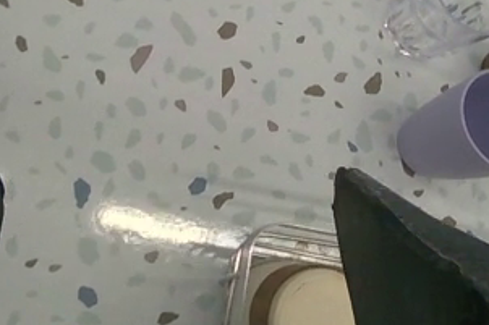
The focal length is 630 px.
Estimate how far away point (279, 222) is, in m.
0.492
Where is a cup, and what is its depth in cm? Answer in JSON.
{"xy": [483, 126], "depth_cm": 51.0}
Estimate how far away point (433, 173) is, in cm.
52.4
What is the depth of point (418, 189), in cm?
54.1
